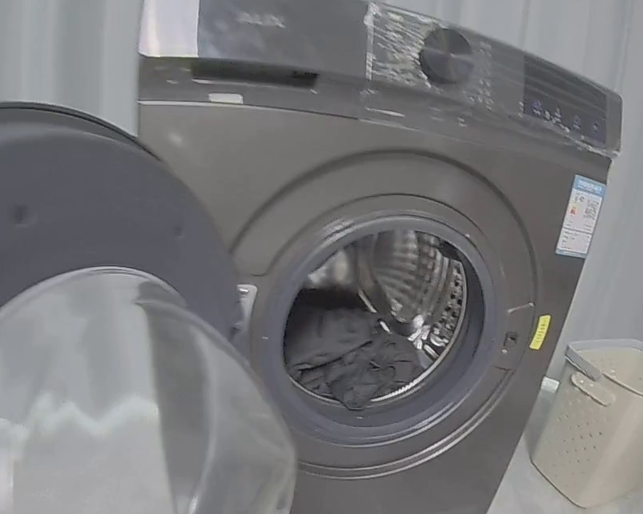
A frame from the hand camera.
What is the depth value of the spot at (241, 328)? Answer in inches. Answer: The distance between the lens and the spot at (241, 328) is 17.1 in.
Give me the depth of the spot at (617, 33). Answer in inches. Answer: The depth at the spot at (617, 33) is 41.7 in.
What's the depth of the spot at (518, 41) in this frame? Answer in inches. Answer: From the look of it, the spot at (518, 41) is 39.1 in from the camera.
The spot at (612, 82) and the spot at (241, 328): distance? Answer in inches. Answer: The direct distance between the spot at (612, 82) and the spot at (241, 328) works out to 52.5 in.
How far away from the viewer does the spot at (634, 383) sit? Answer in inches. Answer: From the lens, the spot at (634, 383) is about 39.1 in away.
